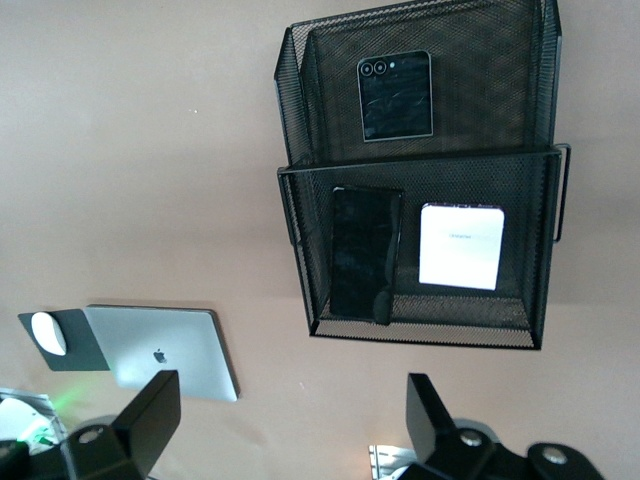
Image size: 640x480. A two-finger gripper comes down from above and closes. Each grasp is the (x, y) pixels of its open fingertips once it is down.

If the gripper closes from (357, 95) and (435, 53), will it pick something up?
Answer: Yes

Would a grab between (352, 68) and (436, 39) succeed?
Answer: Yes

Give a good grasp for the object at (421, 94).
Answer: [[357, 101], [441, 91]]

